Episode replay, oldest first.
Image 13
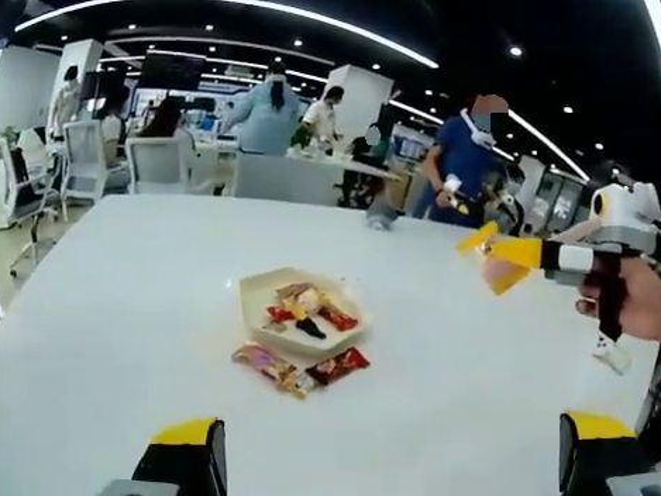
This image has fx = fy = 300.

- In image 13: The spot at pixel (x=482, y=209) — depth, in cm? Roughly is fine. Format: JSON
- {"estimate_cm": 153}
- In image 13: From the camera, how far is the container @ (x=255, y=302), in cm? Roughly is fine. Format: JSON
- {"estimate_cm": 46}
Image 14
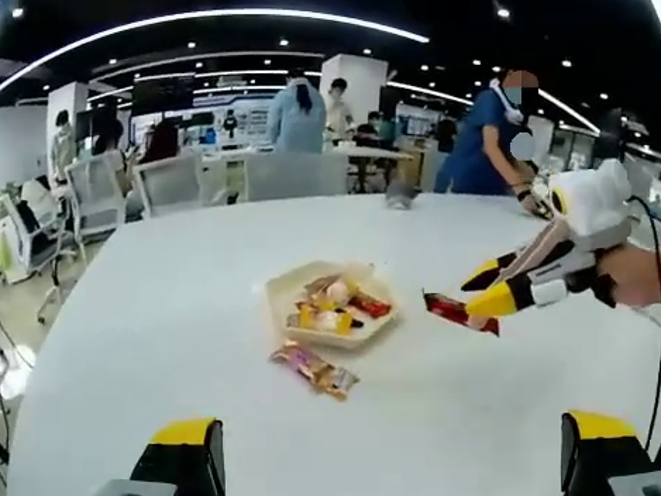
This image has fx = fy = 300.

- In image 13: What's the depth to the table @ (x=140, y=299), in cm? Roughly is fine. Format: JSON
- {"estimate_cm": 41}
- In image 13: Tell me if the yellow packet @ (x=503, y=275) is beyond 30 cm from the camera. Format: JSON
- {"estimate": false}
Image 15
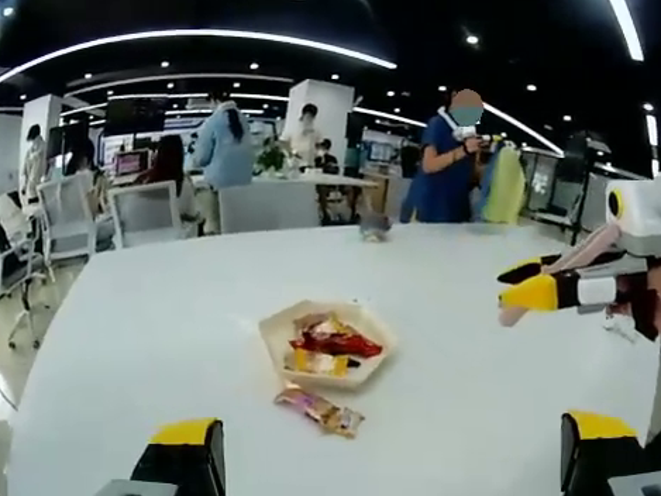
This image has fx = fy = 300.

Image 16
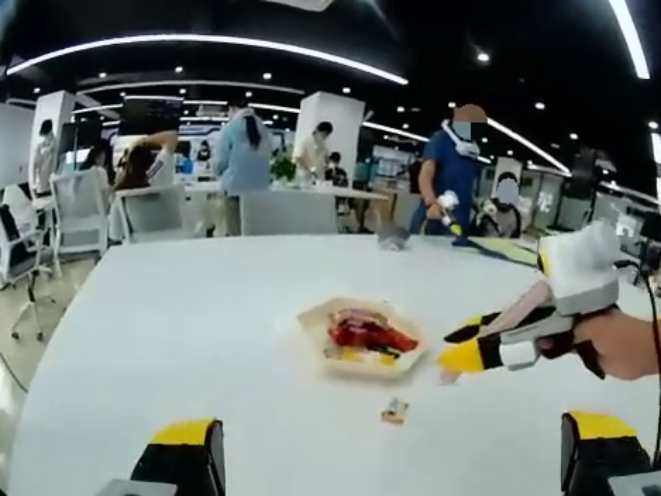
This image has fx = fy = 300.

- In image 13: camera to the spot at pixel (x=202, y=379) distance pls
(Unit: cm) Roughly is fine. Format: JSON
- {"estimate_cm": 31}
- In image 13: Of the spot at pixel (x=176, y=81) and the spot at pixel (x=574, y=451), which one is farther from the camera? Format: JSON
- {"estimate": "spot at pixel (x=176, y=81)"}
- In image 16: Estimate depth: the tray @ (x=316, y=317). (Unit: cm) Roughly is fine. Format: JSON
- {"estimate_cm": 49}
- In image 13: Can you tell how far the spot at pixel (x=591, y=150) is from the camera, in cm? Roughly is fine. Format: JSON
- {"estimate_cm": 387}
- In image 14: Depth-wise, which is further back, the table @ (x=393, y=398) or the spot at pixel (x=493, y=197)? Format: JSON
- {"estimate": "spot at pixel (x=493, y=197)"}
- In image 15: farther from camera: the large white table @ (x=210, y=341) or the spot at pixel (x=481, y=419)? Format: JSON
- {"estimate": "large white table @ (x=210, y=341)"}
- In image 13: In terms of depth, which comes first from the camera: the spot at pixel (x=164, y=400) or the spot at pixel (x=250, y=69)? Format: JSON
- {"estimate": "spot at pixel (x=164, y=400)"}
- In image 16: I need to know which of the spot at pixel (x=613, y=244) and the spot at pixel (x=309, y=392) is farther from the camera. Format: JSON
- {"estimate": "spot at pixel (x=309, y=392)"}
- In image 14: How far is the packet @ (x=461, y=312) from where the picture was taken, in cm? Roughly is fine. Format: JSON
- {"estimate_cm": 27}
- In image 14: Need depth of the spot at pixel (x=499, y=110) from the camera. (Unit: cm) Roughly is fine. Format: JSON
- {"estimate_cm": 120}
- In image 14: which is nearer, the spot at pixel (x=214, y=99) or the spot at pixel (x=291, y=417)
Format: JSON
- {"estimate": "spot at pixel (x=291, y=417)"}
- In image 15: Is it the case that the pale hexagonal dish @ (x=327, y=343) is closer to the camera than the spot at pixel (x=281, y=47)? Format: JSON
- {"estimate": true}
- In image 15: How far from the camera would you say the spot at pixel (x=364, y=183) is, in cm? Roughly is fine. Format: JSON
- {"estimate_cm": 367}
